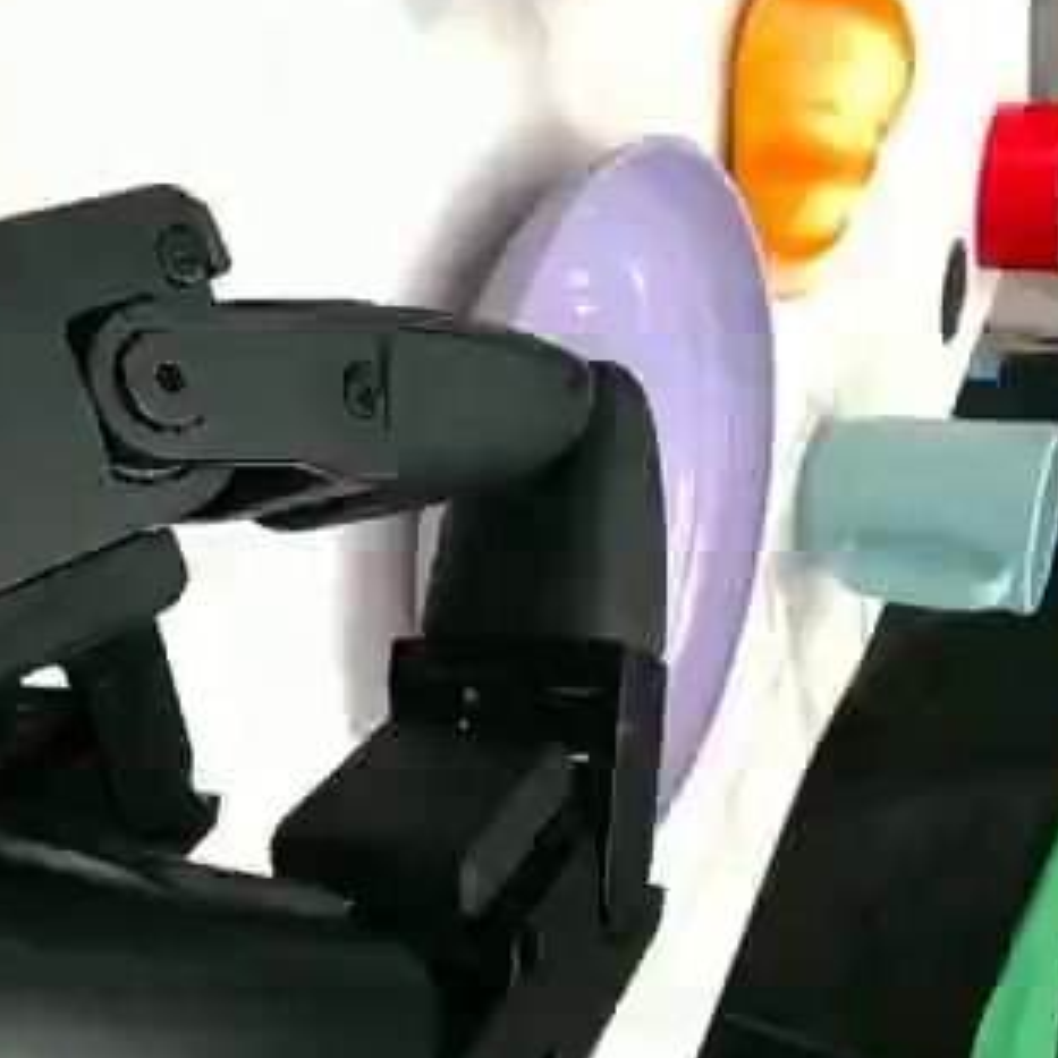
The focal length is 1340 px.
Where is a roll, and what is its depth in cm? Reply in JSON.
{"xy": [824, 100], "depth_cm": 40.3}
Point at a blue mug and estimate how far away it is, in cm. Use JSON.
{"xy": [937, 511], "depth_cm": 52.2}
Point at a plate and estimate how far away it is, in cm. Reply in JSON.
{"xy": [709, 321], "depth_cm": 40.2}
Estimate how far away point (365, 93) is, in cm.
26.7
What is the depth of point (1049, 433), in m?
0.52
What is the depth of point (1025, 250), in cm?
75.0
